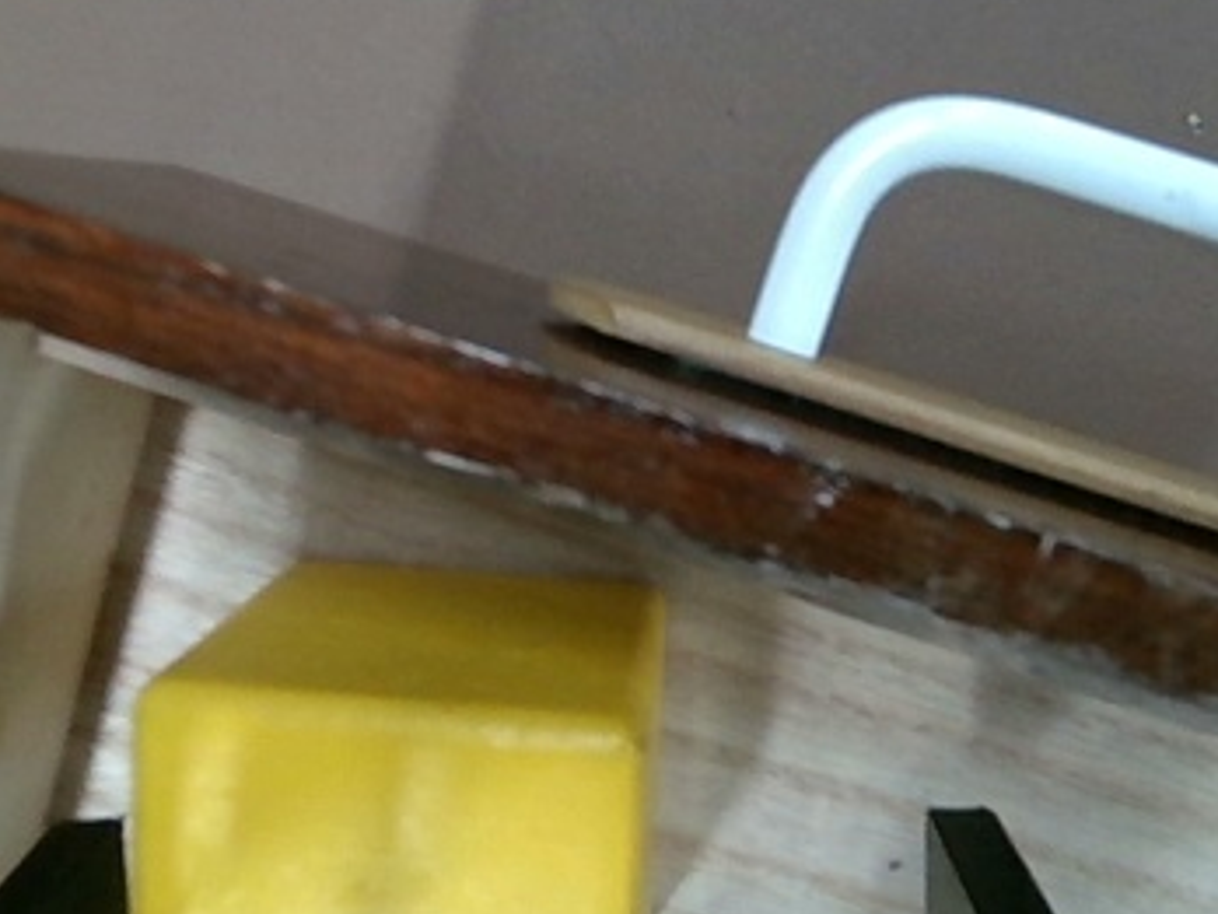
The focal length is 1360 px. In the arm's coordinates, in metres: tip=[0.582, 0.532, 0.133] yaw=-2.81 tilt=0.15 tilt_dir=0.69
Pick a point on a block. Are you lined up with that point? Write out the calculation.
Block: pixel (393, 863)
Spot straight below the gripper: (528, 838)
Error right in the image ≈ -0.006 m
Error up in the image ≈ 0.016 m
Image right, in the arm's axes = (cos(yaw), sin(yaw)) = (cos(-2.81), sin(-2.81)) = (-0.946, -0.326)
Image up, in the arm's axes = (-sin(yaw), cos(yaw)) = (0.326, -0.946)
Move = error right × image right + error up × image up = -0.006 × (-0.946, -0.326) + 0.016 × (0.326, -0.946) = (0.011, -0.013) m
New position = tip + move = (0.582, 0.532) + (0.011, -0.013) = (0.593, 0.519) m
Length of the move = √(0.011² + (-0.013)²) = 0.017 m
Lined up (within 0.02 m)? 0.017 < 0.02, so yes
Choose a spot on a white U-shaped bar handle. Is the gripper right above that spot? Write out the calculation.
White U-shaped bar handle: pixel (1174, 218)
Spot straight below the gripper: (528, 838)
Error right in the image ≈ 0.068 m
Error up in the image ≈ 0.076 m
Image right, in the arm's axes = (cos(yaw), sin(yaw)) = (cos(-2.81), sin(-2.81)) = (-0.946, -0.326)
Image up, in the arm's axes = (-sin(yaw), cos(yaw)) = (0.326, -0.946)
Move = error right × image right + error up × image up = 0.068 × (-0.946, -0.326) + 0.076 × (0.326, -0.946) = (-0.040, -0.094) m
New position = tip + move = (0.582, 0.532) + (-0.040, -0.094) = (0.542, 0.438) m
Length of the move = √((-0.040)² + (-0.094)²) = 0.102 m
Lined up (within 0.02 m)? 0.102 ≥ 0.02, so no
